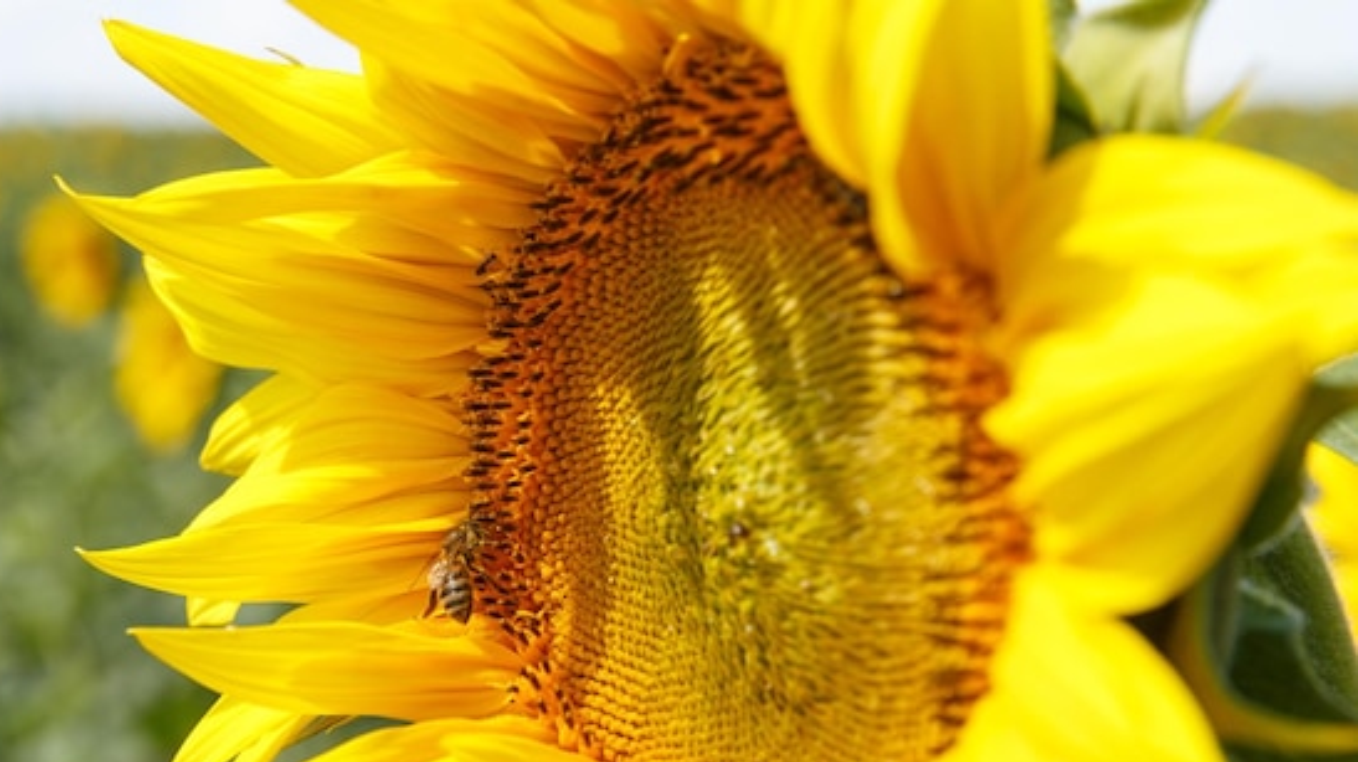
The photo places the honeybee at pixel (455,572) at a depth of 15.7 in.
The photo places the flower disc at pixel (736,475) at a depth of 13.7 in.
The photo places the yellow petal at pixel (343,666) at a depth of 15.0 in.
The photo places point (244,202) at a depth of 15.2 in.
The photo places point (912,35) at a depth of 11.5 in.
